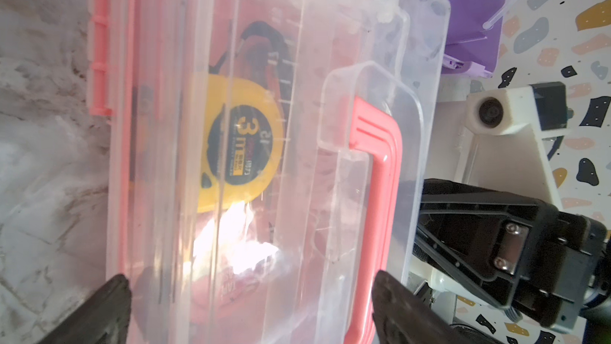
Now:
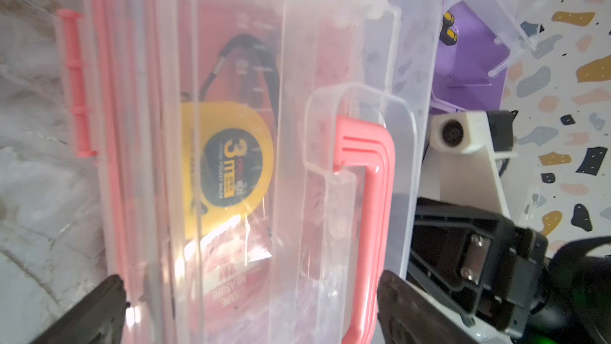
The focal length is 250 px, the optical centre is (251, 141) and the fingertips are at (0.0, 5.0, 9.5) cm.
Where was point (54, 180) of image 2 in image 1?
out of view
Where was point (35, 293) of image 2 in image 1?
out of view
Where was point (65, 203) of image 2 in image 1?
[10, 181]
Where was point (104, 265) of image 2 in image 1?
[72, 250]
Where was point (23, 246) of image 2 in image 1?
out of view
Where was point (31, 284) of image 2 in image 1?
out of view
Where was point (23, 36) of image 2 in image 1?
out of view
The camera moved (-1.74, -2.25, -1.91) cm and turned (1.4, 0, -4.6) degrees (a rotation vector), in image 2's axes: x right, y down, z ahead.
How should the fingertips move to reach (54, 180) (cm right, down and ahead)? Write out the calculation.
In image 1: out of view, so can't triangulate
Estimated depth ≈ 15.0 cm
Right of the camera ≈ -11.8 cm
Down from the camera ≈ 2.1 cm
Offset = (right, down, depth) − fingertips = (-11.8, 2.1, 15.0) − (0.0, 5.0, 9.5) = (-11.8, -2.9, 5.5) cm
Would closing now pinch that exact spot? no
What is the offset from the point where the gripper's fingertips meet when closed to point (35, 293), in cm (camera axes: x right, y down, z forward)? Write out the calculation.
In image 1: out of view, so can't triangulate
Estimated depth ≈ 15.4 cm
Right of the camera ≈ -13.3 cm
Down from the camera ≈ 8.7 cm
Offset = (right, down, depth) − fingertips = (-13.3, 8.7, 15.4) − (0.0, 5.0, 9.5) = (-13.3, 3.7, 5.9) cm
Would closing now pinch that exact spot? no
